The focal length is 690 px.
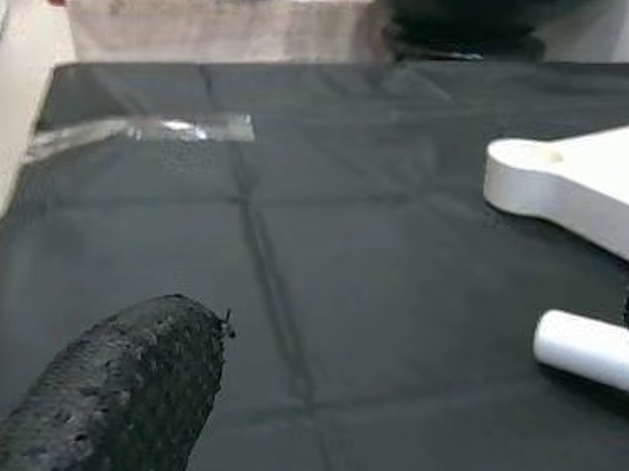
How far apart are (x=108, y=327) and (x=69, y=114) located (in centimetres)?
53.1

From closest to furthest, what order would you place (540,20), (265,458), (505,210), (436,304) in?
(265,458)
(436,304)
(505,210)
(540,20)

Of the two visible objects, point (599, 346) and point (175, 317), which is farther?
point (599, 346)

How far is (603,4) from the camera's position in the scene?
40.27 inches

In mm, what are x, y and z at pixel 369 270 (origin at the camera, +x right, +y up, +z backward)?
(31, -20, -376)

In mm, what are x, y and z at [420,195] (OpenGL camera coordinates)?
(72, 27, -465)

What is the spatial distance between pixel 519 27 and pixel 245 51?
46.8 centimetres

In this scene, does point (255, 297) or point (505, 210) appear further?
point (505, 210)

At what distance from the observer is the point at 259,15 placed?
119.4cm

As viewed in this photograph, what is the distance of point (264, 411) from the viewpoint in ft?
0.905

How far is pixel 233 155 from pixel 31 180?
0.445 feet

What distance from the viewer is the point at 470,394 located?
287 millimetres

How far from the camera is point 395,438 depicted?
0.264m

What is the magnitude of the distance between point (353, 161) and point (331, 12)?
78.4 cm

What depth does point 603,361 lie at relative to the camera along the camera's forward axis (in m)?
0.285

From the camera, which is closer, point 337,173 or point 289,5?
point 337,173

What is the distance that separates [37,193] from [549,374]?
1.062 feet

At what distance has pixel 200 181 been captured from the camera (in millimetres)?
468

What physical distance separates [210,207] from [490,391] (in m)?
0.219

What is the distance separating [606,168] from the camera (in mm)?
444

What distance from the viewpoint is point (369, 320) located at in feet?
1.094

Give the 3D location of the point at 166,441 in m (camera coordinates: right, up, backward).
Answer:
(-0.017, -0.024, -0.081)

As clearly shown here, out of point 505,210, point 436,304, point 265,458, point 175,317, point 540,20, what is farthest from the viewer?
point 540,20
